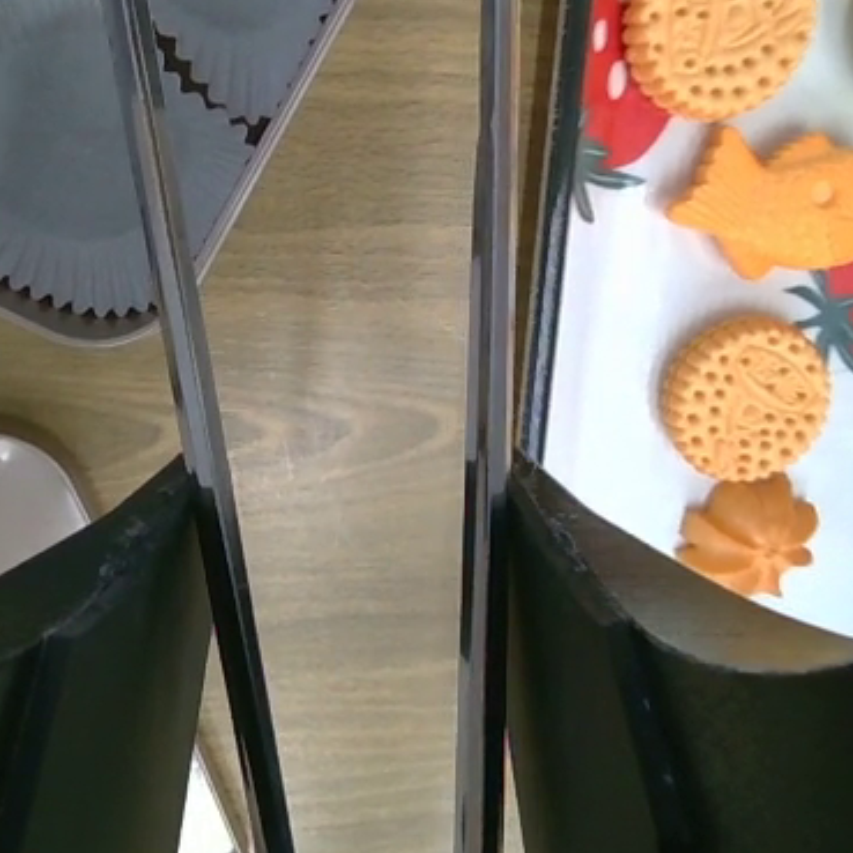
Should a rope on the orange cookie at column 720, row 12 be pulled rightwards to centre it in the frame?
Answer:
No.
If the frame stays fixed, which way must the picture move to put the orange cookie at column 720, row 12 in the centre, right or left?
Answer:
Left.
